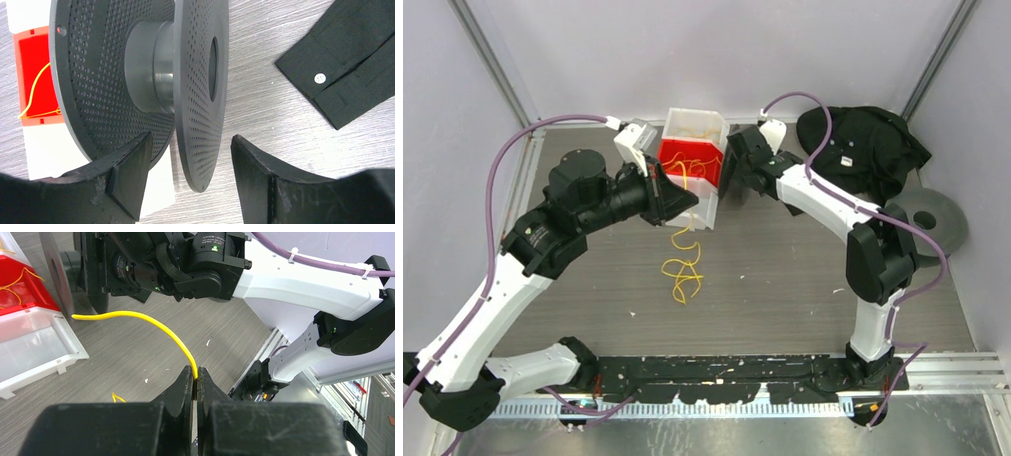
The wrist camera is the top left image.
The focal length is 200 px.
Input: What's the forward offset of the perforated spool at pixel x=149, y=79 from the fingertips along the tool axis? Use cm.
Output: 2.9
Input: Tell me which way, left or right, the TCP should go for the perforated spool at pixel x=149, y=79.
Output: left
